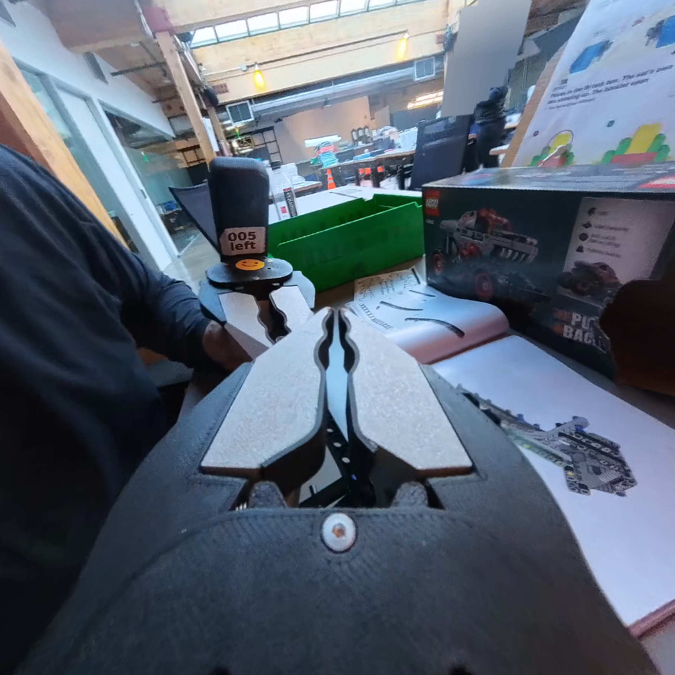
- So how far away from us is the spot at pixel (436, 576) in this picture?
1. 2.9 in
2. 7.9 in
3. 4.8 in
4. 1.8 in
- 4
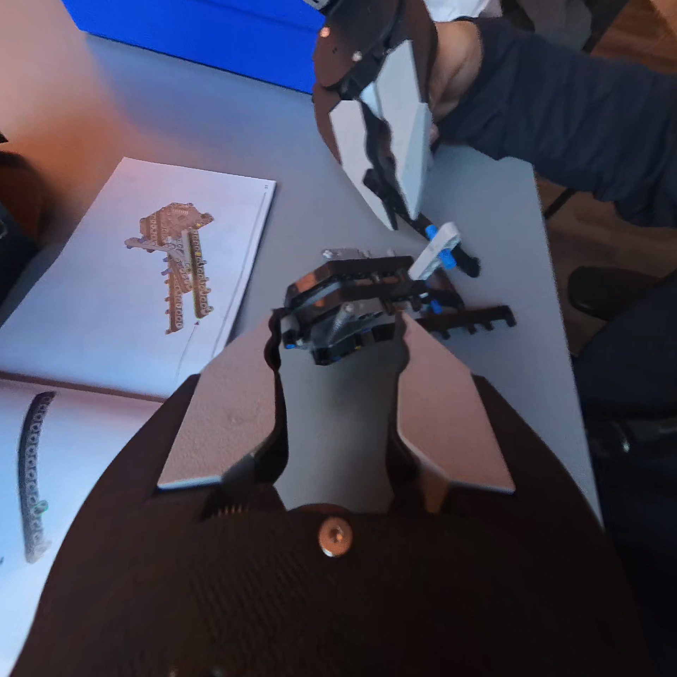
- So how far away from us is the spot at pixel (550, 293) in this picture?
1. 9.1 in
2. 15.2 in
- 1
